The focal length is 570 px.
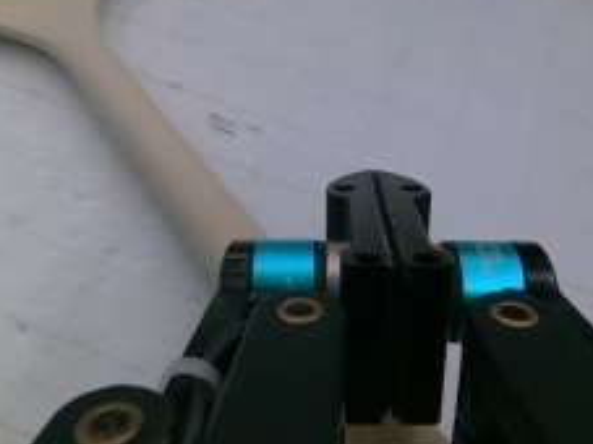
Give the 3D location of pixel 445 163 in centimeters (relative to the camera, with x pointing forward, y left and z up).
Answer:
(16.2, -4.3, 1.7)

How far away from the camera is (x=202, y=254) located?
0.140 metres

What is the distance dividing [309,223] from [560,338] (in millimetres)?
93

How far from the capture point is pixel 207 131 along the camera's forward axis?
0.163m

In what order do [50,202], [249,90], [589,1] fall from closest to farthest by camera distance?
[50,202]
[249,90]
[589,1]

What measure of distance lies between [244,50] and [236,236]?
7.2cm

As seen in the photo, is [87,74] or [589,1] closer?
[87,74]

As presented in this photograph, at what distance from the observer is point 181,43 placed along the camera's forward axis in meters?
0.181

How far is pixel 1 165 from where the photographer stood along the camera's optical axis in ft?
0.505

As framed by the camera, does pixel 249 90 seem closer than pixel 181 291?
No

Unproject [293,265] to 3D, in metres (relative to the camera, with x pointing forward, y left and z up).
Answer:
(0.077, 0.000, -0.006)

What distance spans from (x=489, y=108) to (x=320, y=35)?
6.0 centimetres

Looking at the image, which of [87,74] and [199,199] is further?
[87,74]

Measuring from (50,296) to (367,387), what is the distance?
0.292 feet

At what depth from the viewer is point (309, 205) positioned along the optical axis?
153 mm

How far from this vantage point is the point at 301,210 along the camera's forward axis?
0.497ft

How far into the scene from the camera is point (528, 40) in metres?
0.192

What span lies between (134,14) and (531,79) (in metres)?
0.133

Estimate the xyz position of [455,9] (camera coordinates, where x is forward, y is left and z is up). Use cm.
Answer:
(19.8, -5.7, 7.7)

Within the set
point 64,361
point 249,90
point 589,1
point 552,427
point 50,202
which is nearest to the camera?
point 552,427

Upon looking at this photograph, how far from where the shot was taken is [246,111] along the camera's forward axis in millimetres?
168

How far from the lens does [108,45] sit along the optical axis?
17.5cm

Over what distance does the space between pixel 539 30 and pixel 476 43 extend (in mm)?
26
